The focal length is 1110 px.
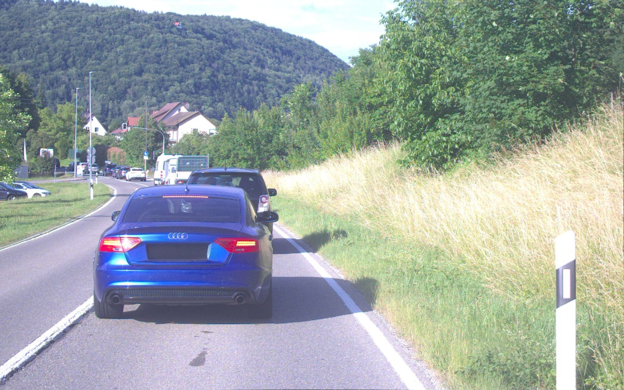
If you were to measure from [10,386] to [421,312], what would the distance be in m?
4.57

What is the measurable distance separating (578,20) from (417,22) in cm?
982

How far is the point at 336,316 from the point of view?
12025 millimetres

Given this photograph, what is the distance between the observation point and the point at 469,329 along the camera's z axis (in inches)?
390

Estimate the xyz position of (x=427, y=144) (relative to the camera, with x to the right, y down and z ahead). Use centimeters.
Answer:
(376, -150, 3569)

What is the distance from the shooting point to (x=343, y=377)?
331 inches

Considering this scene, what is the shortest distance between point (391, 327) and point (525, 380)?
11.6 feet

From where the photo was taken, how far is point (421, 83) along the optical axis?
112 feet

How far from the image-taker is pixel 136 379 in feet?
27.2

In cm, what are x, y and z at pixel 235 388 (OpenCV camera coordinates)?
(-52, 137, 782)

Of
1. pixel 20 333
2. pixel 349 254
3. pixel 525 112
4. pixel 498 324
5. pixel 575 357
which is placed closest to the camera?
pixel 575 357

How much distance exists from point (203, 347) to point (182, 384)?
1722 mm

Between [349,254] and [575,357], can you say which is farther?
[349,254]

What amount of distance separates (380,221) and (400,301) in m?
15.5

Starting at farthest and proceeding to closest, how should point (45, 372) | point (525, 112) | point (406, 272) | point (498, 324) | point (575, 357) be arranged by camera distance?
point (525, 112) → point (406, 272) → point (498, 324) → point (45, 372) → point (575, 357)

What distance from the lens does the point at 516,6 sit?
26.6 metres

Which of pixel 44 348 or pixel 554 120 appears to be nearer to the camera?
pixel 44 348

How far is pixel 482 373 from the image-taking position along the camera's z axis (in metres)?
7.79

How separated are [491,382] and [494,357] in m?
0.84

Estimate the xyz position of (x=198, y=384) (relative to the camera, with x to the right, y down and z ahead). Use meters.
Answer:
(-0.82, 1.40, 8.14)

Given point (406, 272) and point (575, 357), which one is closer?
point (575, 357)

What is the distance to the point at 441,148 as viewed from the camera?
3521cm

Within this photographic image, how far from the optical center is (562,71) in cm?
2662
